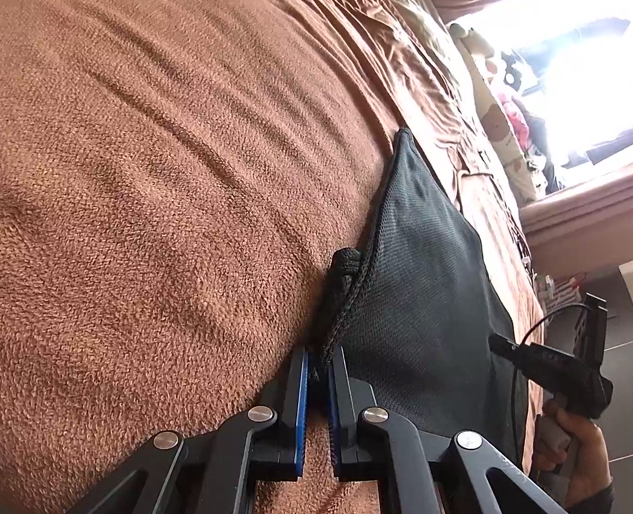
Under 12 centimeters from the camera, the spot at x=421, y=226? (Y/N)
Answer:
N
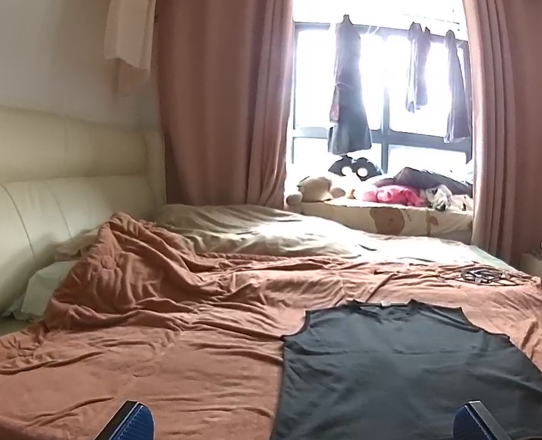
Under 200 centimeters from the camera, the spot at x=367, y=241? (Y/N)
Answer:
Y
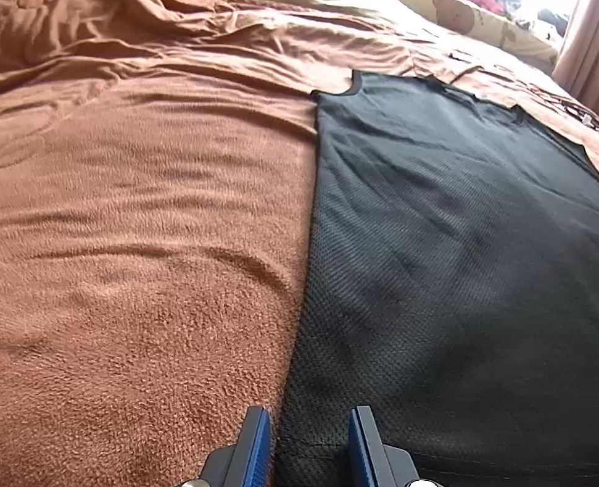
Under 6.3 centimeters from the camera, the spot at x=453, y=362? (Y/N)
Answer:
N
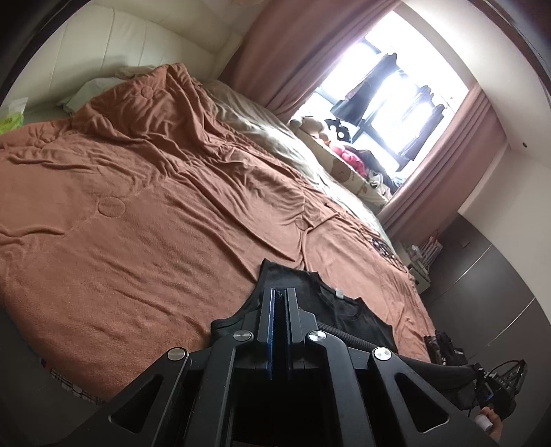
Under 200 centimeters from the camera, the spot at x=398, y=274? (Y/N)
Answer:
Y
